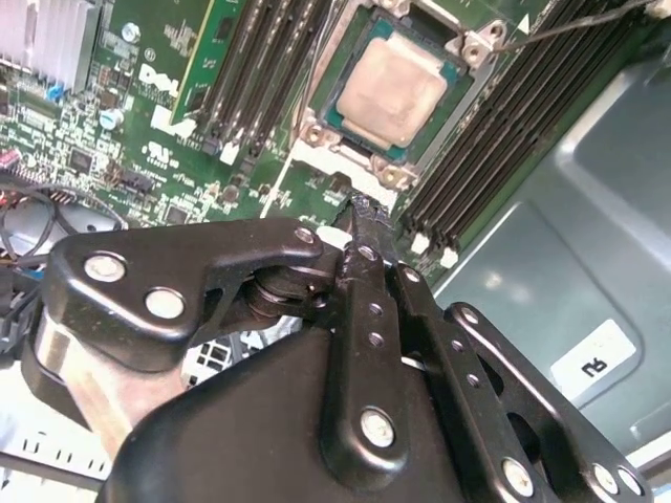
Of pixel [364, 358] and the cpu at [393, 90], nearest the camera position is pixel [364, 358].
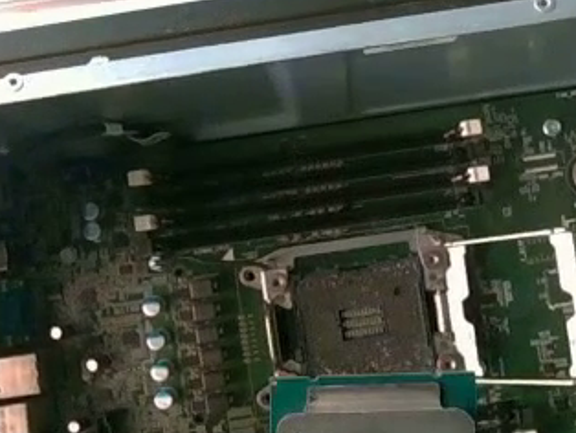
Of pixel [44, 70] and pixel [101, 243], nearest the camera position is pixel [44, 70].
